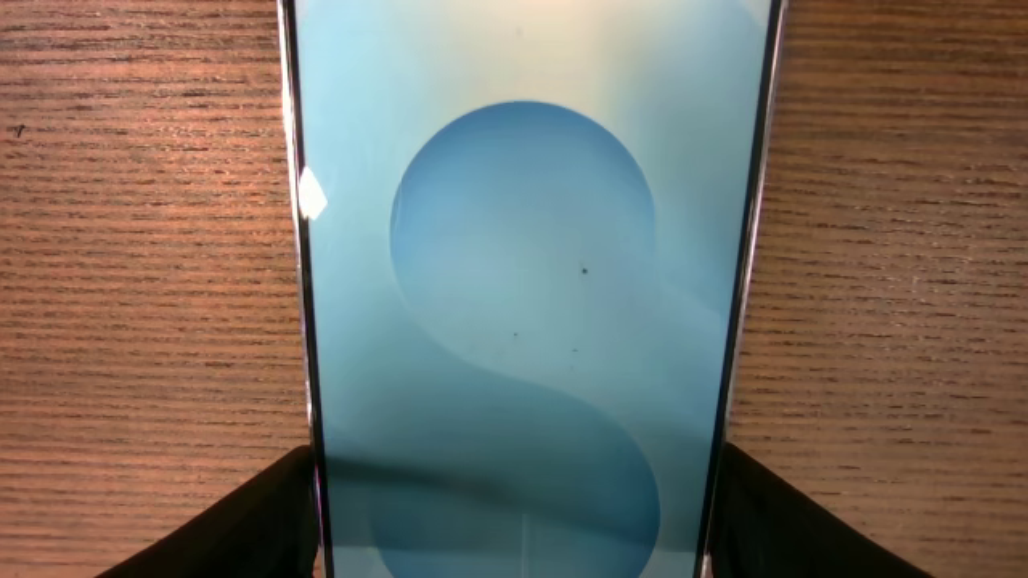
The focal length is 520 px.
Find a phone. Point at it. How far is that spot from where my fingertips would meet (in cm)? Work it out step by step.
Where the fingertips would meet: pixel (510, 475), depth: about 9.5 cm
Phone: pixel (526, 134), depth: about 7.6 cm
Ahead = object depth - fingertip depth = 7.6 - 9.5 = -1.9 cm
Right of the fingertips: about 0.2 cm
Down from the fingertips: about -5.7 cm
Total distance = sqrt(ahead^2 + right^2 + down^2) = sqrt((-1.9)^2 + 0.2^2 + (-5.7)^2) = 6.0 cm
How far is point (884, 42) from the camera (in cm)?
8.2
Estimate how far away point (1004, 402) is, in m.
0.097
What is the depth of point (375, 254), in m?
0.080
